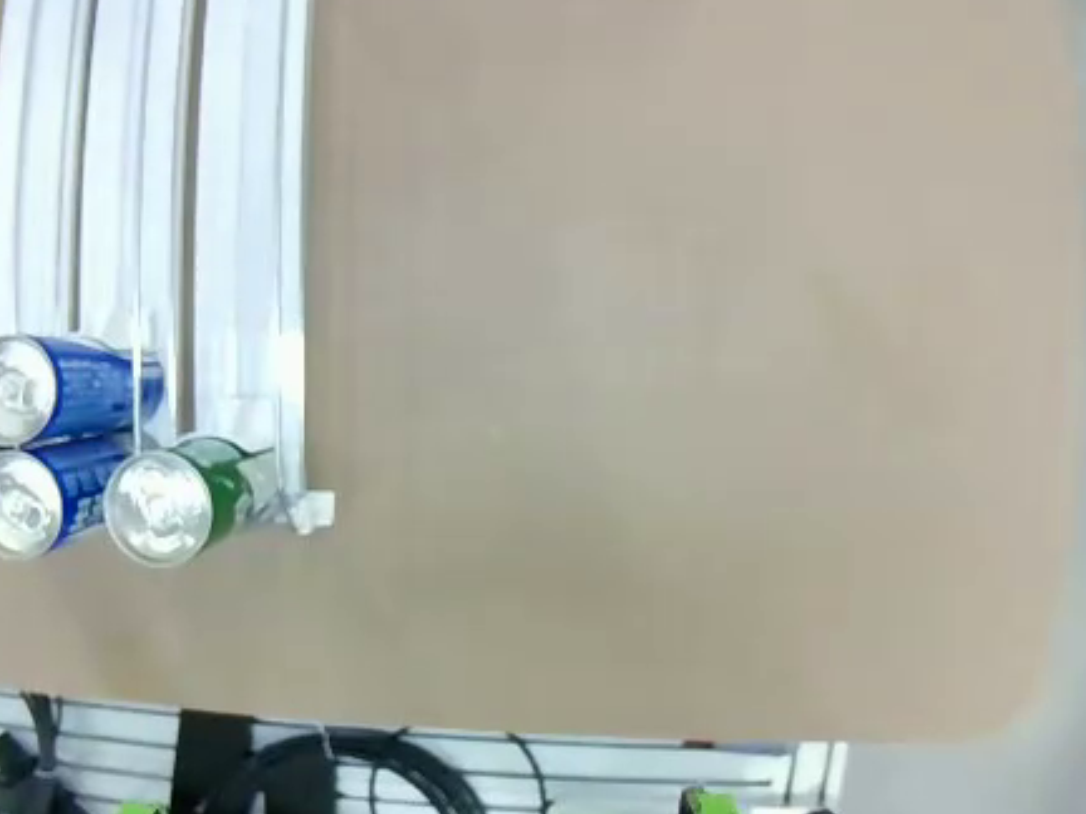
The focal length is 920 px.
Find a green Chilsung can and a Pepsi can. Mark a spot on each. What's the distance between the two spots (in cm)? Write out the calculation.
Green Chilsung can: at (184, 496), depth ~ 38.7 cm
Pepsi can: at (33, 496), depth ~ 39.4 cm
Gap across the image ~ 7.7 cm
Depth gap = 39.4 - 38.7 = 0.7 cm
Straight-line distance = sqrt(gap across the image**2 + depth gap**2) = sqrt(7.7**2 + 0.7**2) = 7.7 cm
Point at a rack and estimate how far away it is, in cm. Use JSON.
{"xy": [139, 244], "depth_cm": 50.6}
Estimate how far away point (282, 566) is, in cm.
53.9
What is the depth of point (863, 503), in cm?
49.9
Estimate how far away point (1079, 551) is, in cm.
134.8
